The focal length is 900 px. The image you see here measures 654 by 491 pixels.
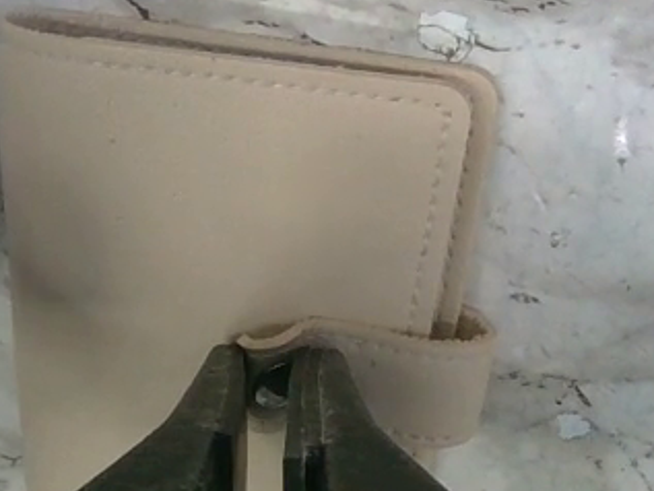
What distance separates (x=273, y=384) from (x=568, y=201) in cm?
5.6

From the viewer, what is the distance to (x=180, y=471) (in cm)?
9.1

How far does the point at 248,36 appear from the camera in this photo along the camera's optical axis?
0.142m

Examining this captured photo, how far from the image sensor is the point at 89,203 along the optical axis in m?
0.147

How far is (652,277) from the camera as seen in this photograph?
0.146m

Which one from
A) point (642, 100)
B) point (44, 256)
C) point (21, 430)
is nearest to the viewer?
point (642, 100)

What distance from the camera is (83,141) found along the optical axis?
14.3 centimetres

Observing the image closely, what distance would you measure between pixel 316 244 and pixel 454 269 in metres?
0.023

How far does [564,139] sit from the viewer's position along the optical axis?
139mm

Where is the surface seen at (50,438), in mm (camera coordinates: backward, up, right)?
(-173, -38, -54)

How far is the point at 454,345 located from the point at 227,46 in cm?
6.0

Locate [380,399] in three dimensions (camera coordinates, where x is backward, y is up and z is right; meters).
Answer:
(-0.151, -0.026, 0.009)

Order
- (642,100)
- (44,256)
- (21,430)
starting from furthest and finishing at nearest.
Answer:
(21,430) > (44,256) > (642,100)

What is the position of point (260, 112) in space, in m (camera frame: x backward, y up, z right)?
(-0.136, 0.020, -0.010)

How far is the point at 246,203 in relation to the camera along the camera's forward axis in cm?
14.1

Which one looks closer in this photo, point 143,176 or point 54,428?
point 143,176

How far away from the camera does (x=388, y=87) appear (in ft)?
0.439

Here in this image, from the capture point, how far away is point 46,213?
0.151 meters

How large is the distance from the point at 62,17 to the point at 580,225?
9.1 centimetres

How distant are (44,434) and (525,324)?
0.309 feet

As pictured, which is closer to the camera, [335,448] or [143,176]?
[335,448]

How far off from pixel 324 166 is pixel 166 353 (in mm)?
46

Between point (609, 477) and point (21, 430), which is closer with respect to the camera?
point (609, 477)
